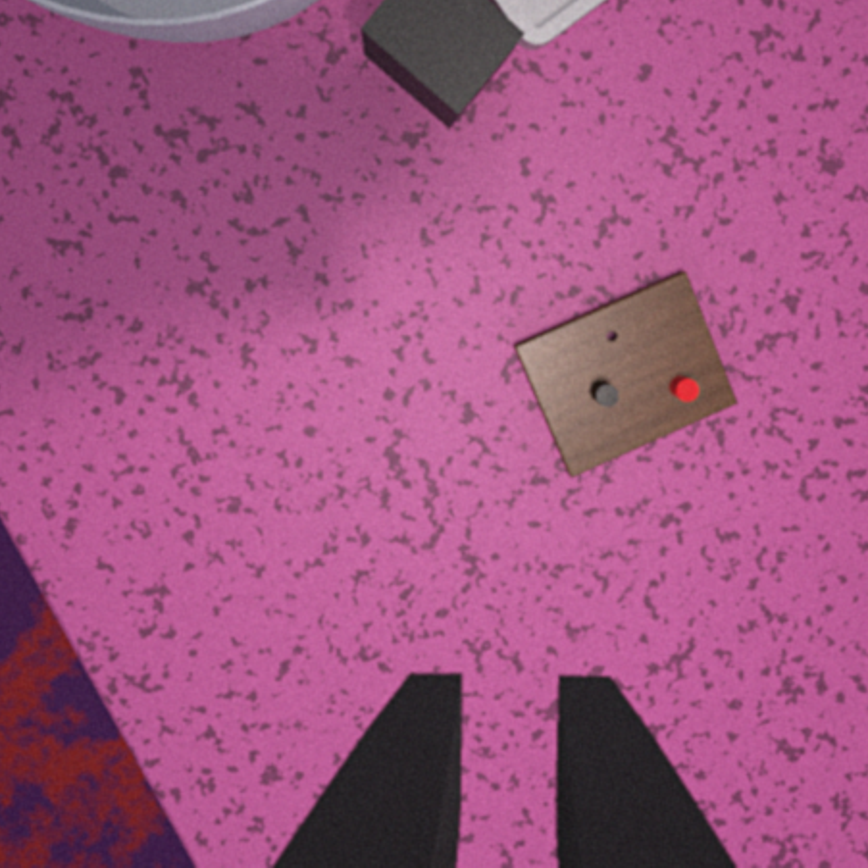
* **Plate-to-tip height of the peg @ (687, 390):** 11 millimeters
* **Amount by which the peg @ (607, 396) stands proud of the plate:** 14 millimeters
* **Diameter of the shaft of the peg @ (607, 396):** 8 millimeters
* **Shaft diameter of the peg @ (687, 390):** 8 millimeters
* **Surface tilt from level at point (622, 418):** 0 degrees
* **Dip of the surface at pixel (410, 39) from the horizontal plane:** 0 degrees
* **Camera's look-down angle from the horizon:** 80 degrees
